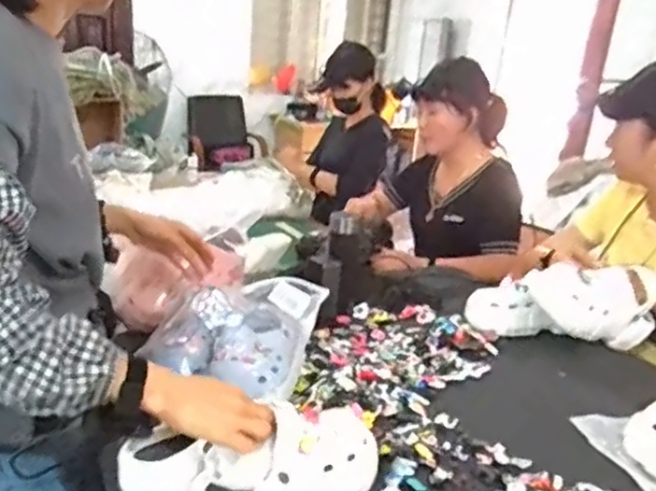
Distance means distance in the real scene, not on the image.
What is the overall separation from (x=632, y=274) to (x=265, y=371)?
714 mm

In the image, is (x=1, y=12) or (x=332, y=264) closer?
(x=1, y=12)

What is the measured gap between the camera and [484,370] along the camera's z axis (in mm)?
1131

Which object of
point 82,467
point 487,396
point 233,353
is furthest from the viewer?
point 487,396

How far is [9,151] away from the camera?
2.066 ft

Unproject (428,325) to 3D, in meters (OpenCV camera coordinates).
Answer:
(0.195, 0.164, 1.317)

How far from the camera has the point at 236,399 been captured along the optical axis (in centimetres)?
66.4

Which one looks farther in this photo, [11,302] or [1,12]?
[1,12]

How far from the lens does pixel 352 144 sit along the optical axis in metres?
2.581

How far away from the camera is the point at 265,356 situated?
3.087ft

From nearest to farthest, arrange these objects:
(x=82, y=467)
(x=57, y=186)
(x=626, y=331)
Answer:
(x=57, y=186) → (x=82, y=467) → (x=626, y=331)

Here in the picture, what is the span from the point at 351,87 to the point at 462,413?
1775 mm

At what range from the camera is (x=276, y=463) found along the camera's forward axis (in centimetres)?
67.3

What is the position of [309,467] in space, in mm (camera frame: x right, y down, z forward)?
(-20, 243, 686)

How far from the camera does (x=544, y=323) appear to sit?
1.302m

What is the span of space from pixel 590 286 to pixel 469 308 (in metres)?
0.217

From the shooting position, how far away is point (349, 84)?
2.563 metres

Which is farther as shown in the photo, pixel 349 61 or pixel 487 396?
pixel 349 61

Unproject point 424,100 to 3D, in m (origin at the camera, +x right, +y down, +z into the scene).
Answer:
(0.262, -0.399, 1.960)

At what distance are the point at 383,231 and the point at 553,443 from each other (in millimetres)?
1780

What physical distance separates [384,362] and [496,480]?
32.4 centimetres

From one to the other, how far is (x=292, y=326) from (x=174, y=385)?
0.423 m

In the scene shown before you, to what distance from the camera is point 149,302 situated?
3.799 feet
